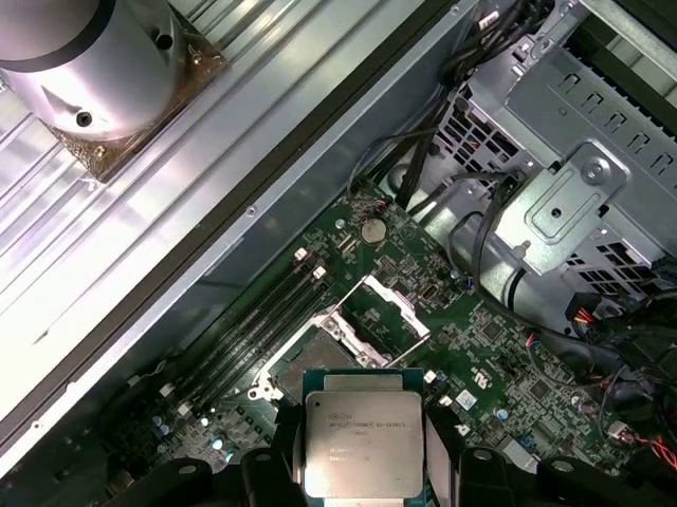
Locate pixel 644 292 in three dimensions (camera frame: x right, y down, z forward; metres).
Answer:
(0.208, 0.022, 0.282)

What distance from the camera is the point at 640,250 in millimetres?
255

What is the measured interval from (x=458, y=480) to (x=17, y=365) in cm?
41.1

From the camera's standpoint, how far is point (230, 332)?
1.097ft

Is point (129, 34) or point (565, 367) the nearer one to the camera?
point (129, 34)

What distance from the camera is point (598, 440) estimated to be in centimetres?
32.0

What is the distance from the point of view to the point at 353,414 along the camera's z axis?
0.147 m

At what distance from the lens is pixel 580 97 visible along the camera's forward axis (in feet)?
0.857

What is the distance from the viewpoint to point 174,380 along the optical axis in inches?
13.01

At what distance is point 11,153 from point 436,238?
1.292 ft

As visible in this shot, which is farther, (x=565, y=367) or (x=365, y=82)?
(x=565, y=367)

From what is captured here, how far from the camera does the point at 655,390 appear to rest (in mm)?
283

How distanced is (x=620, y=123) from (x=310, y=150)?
20.3 centimetres

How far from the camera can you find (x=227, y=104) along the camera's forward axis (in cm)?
37.6

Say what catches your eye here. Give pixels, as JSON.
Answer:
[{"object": "cpu cover", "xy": [397, 301]}]

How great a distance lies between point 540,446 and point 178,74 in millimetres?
427

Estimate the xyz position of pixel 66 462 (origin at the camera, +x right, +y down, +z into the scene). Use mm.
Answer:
(-169, 126, 256)

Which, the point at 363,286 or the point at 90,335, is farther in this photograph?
the point at 363,286
